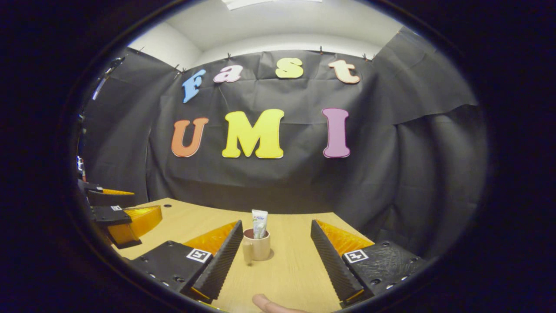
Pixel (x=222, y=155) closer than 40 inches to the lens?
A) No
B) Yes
B) Yes
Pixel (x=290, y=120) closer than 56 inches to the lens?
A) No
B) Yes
B) Yes
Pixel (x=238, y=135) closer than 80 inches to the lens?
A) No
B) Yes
B) Yes
